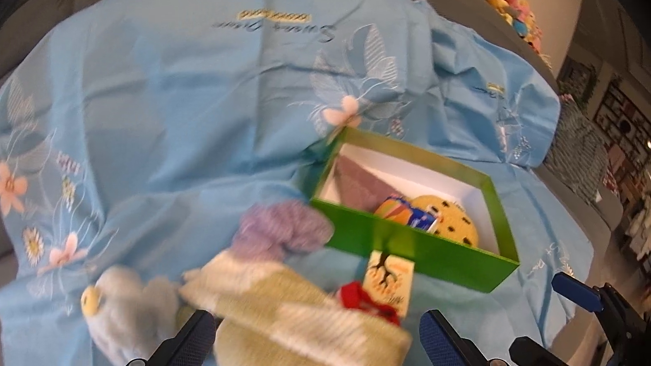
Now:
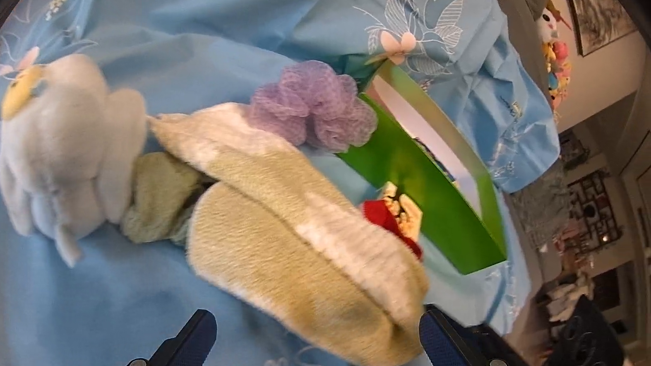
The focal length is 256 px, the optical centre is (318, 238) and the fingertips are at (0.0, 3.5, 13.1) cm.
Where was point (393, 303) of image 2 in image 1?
out of view
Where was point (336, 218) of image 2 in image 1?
[302, 319]
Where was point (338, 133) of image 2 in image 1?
[306, 241]
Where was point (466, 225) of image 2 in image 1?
[467, 254]
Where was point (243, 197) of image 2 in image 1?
[237, 326]
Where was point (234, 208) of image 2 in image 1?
[233, 334]
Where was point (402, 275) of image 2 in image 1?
[361, 346]
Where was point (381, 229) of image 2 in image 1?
[346, 312]
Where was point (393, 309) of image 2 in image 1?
out of view
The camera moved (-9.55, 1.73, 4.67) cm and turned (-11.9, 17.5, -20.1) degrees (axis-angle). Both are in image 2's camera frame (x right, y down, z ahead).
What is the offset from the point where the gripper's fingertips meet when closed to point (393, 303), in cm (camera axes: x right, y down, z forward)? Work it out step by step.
Match in image 1: out of view, so can't triangulate
Depth by eye ≈ 13.0 cm
Right of the camera ≈ 4.1 cm
Down from the camera ≈ 3.5 cm
Offset = (right, down, depth) - fingertips = (4.1, 3.5, 13.0) - (0.0, 3.5, 13.1) = (4.1, 0.0, -0.1) cm
Between the fingers? maybe
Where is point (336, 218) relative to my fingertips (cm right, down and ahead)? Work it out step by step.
Match in image 1: (302, 319)
Lens distortion: small
With the camera's turn undone = (302, 319) rotated by (11.9, -17.5, 20.1) degrees = (204, 243)
Disparity in x = 204 - 336 = -132 px
Pixels from centre = 204 - 318 = -114 px
Depth = (focal length · move right - pixels from centre · move ahead) / disparity = (256 · (-9.55) - (-114) · 4.67) / (-132) = (-2444.8 - (-532.38)) / (-132) = -1912.42 / (-132) = 14.5 cm
Right of the camera = (x - centre x) · depth / focal length = (336 - 318) · 14.5 / 256 = 1.0 cm
Down from the camera = (y - centre y) · depth / focal length = (218 - 238) · 14.5 / 256 = -1.1 cm
Offset = (right, down, depth) - fingertips = (1.0, -1.1, 14.5) - (0.0, 3.5, 13.1) = (1.0, -4.6, 1.4) cm
Between the fingers? no
